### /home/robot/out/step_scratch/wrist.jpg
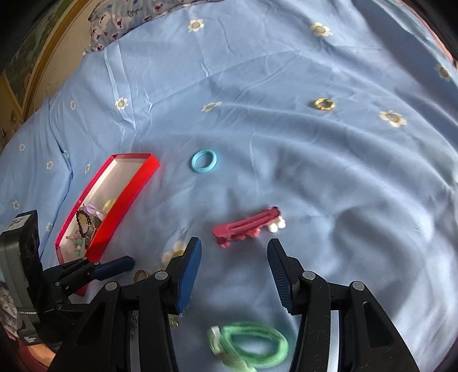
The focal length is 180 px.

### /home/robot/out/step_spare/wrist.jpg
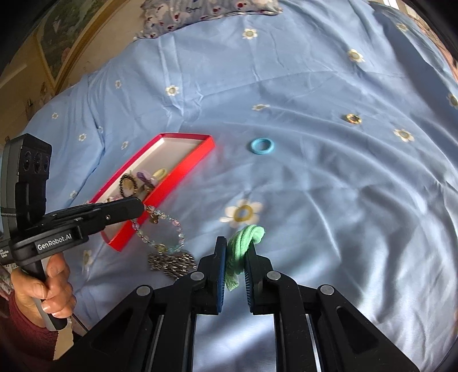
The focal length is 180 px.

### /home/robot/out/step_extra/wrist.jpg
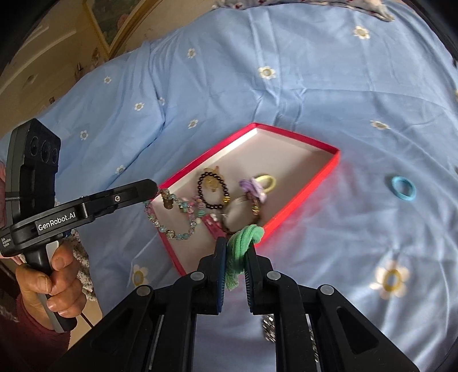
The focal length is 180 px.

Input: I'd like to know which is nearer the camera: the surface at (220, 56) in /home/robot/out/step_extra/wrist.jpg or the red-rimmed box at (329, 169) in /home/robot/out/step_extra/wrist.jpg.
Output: The red-rimmed box at (329, 169) in /home/robot/out/step_extra/wrist.jpg.
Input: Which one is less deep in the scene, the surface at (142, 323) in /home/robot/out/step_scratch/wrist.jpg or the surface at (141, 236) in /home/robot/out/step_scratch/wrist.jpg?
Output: The surface at (142, 323) in /home/robot/out/step_scratch/wrist.jpg.
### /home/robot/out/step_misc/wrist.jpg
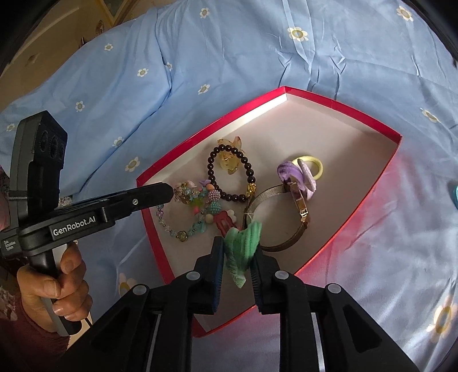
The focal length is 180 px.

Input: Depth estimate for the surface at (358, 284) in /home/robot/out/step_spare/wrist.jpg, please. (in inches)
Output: 4.1 inches.
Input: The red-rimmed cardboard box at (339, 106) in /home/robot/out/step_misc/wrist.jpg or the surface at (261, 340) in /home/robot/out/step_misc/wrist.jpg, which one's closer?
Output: The surface at (261, 340) in /home/robot/out/step_misc/wrist.jpg.
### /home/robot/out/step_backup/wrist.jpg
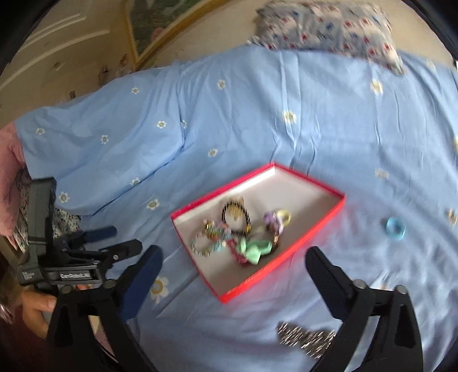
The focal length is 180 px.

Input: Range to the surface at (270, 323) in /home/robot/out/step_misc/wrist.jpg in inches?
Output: 4.1 inches.
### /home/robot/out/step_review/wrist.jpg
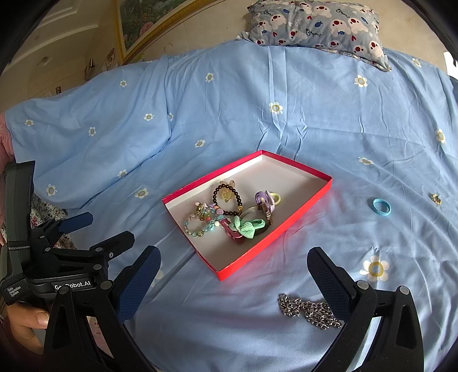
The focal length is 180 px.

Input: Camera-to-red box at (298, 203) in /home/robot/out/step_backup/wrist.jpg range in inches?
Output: 13.3 inches.
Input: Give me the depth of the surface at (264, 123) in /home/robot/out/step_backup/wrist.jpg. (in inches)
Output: 21.9 inches.
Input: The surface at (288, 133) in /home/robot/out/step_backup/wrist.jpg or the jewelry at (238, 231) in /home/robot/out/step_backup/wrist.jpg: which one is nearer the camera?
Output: The jewelry at (238, 231) in /home/robot/out/step_backup/wrist.jpg.
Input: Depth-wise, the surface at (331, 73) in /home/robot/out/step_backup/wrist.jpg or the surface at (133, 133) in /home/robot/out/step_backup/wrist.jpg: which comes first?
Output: The surface at (331, 73) in /home/robot/out/step_backup/wrist.jpg.
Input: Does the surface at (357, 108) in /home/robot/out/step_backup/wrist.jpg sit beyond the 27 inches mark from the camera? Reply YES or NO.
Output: NO.
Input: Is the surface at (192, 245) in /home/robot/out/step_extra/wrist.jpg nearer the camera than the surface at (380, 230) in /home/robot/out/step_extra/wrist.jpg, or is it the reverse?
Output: The surface at (380, 230) in /home/robot/out/step_extra/wrist.jpg.
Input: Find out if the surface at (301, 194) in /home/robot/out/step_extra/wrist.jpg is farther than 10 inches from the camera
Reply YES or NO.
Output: NO.
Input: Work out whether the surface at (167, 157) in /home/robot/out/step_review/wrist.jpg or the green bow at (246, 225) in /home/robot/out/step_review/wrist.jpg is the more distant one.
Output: The surface at (167, 157) in /home/robot/out/step_review/wrist.jpg.
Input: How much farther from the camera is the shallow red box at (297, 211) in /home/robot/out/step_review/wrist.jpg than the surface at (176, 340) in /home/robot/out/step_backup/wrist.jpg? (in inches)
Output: 4.0 inches.
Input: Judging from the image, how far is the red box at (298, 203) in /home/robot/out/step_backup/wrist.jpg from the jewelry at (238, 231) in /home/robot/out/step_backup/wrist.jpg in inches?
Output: 5.4 inches.
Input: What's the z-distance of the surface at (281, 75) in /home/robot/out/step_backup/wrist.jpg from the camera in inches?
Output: 18.8 inches.
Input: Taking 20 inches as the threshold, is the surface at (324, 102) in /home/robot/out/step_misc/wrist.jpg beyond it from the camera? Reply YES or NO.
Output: NO.
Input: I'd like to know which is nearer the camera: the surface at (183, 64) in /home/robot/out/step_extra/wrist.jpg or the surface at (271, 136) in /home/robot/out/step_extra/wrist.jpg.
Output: The surface at (271, 136) in /home/robot/out/step_extra/wrist.jpg.
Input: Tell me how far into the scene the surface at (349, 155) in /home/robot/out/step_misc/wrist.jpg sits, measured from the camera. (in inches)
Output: 6.5 inches.
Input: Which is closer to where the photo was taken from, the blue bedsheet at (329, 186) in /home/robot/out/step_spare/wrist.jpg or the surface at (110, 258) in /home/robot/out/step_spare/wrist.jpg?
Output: The blue bedsheet at (329, 186) in /home/robot/out/step_spare/wrist.jpg.
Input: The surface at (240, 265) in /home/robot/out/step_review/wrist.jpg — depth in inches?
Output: 8.7 inches.
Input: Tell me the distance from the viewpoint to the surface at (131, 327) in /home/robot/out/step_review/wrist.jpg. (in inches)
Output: 6.3 inches.
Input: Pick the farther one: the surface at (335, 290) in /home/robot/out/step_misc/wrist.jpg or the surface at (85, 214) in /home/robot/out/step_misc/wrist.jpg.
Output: The surface at (85, 214) in /home/robot/out/step_misc/wrist.jpg.
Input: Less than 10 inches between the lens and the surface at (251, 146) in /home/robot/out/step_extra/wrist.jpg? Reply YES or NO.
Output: NO.
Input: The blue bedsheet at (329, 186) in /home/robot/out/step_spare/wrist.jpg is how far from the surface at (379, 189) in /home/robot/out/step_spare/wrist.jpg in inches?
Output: 2.6 inches.
